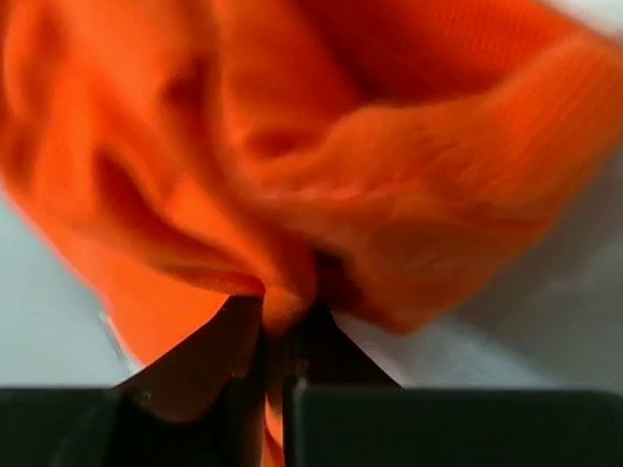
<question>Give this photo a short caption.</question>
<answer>Gripper pinching bright orange fabric</answer>
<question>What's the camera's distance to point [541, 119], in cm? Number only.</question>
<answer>7.2</answer>
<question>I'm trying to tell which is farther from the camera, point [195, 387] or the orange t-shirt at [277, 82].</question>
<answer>orange t-shirt at [277, 82]</answer>
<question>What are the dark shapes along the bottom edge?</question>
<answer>They look like the gripper's own dark fingers.</answer>
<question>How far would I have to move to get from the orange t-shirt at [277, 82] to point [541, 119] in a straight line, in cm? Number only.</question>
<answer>4.5</answer>
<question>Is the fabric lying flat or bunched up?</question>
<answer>The fabric is bunched up and creased.</answer>
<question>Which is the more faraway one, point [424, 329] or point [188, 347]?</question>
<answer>point [424, 329]</answer>
